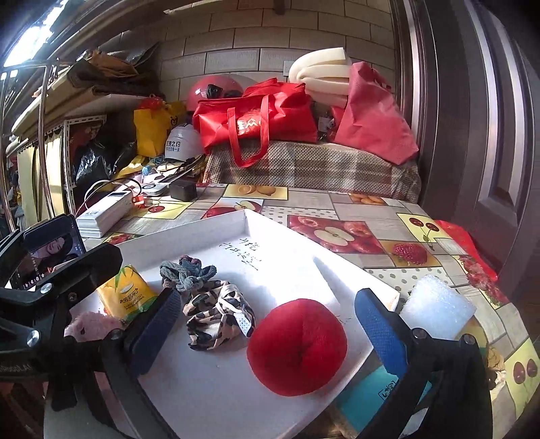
Looking at point x=279, y=104 and point x=99, y=157, what sits nearer the lens is point x=279, y=104.
Relative to the camera, point x=365, y=231 sits at a depth of 0.364 metres.
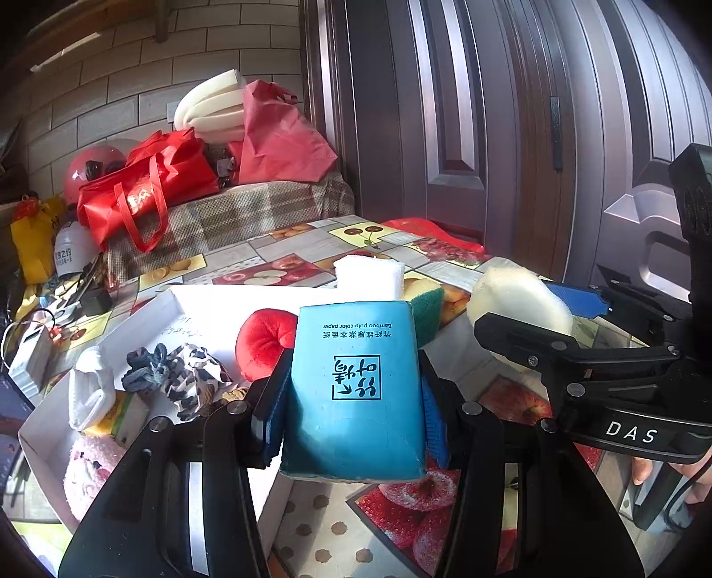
Looking at point x=305, y=85 and point x=476, y=392, what sits nearer the lens is point x=476, y=392.
Relative to the camera, point x=296, y=368 sits at a depth of 0.099 metres.
